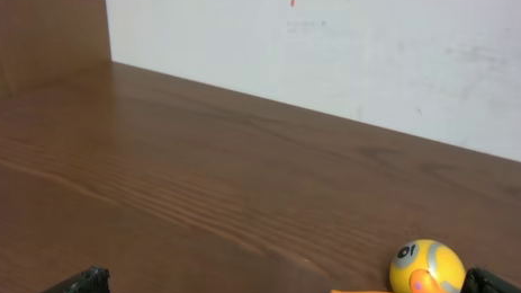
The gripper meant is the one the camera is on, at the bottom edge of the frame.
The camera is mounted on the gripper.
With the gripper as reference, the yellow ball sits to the right.
